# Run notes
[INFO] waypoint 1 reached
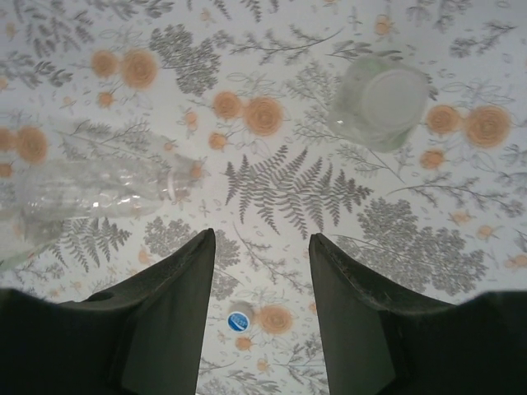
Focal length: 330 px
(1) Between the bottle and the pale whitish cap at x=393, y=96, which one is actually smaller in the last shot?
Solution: the pale whitish cap
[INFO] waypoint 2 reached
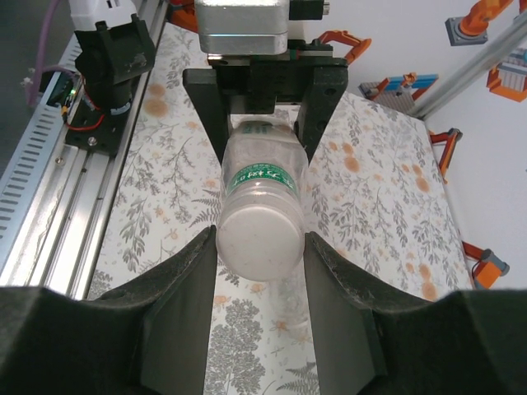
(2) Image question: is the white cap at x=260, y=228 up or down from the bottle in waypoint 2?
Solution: down
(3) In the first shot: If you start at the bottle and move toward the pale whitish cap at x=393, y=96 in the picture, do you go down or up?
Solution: up
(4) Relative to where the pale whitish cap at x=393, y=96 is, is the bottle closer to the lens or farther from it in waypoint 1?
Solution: farther
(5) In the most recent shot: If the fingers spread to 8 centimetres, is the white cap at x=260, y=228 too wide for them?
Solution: no
